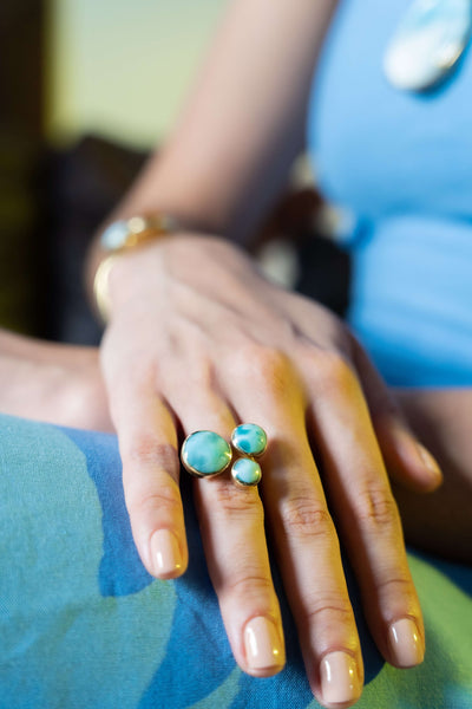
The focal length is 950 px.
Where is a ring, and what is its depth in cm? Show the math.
Location: (221, 454)
Opposite edges: (181, 455), (264, 451)
Size in pixels = √((264 - 181)² + (455 - 451)²) = 83 px
True size ≈ 2.1 cm
Depth = focal length · true size / size in pixels = 950 · 2.1 / 83 = 24.0 cm
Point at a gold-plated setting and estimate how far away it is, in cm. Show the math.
Location: (205, 454)
Opposite edges: (181, 450), (231, 457)
Size in pixels = √((231 - 181)² + (457 - 450)²) = 50 px
True size ≈ 1.3 cm
Depth = focal length · true size / size in pixels = 950 · 1.3 / 50 = 24.7 cm
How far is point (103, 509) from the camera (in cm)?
23.0
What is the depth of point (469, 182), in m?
0.327
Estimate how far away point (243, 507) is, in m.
0.236
